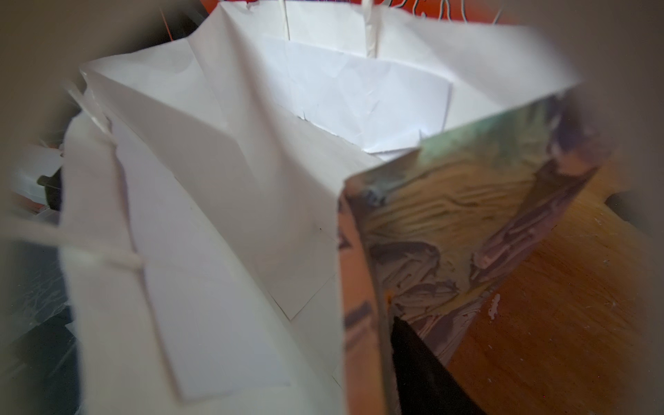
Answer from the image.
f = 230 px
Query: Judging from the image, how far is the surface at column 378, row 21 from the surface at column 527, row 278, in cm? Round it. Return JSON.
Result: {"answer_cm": 30}
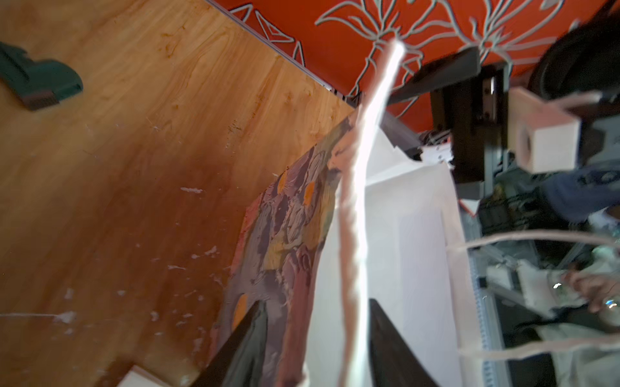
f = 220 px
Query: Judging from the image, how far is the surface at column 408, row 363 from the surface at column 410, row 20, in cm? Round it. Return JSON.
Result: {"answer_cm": 64}
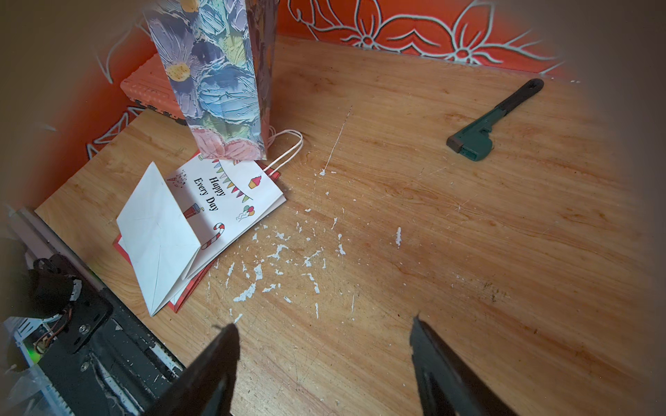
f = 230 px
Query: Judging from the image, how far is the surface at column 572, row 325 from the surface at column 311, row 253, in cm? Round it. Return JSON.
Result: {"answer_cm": 33}
